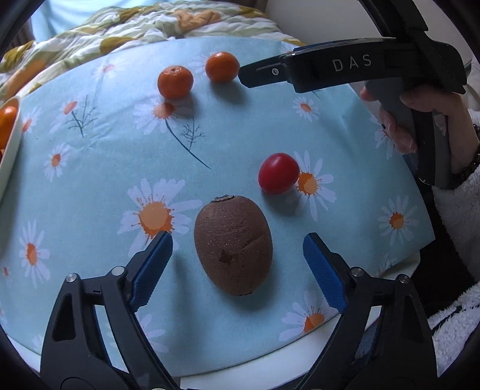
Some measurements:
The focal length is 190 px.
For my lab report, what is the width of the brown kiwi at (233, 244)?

4.7 cm

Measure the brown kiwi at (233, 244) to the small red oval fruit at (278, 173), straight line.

6.4 cm

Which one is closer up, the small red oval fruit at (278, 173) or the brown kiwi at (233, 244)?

the brown kiwi

